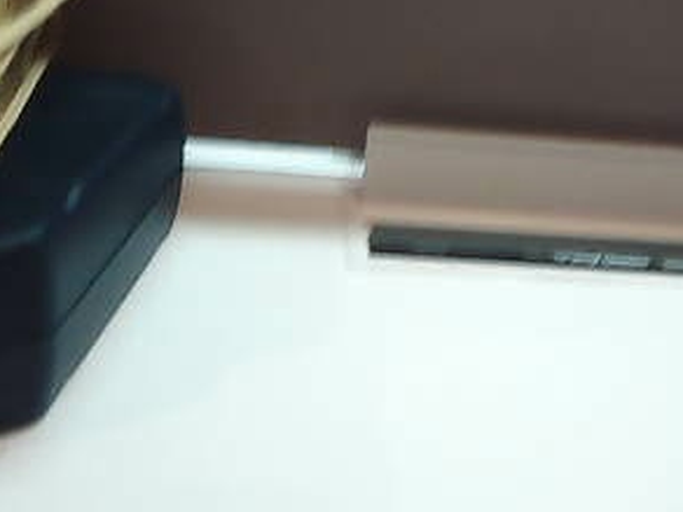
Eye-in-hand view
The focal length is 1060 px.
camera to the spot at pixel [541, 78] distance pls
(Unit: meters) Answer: Roughly 0.746 meters.
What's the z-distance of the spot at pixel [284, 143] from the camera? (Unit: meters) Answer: Roughly 0.761 meters.
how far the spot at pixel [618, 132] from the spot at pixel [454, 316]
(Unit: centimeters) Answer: Roughly 25.4 centimeters.
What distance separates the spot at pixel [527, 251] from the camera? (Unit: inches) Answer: Roughly 27.3 inches.
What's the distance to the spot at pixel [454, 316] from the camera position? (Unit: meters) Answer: Roughly 0.597 meters.
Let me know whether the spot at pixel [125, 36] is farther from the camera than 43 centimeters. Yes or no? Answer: Yes.
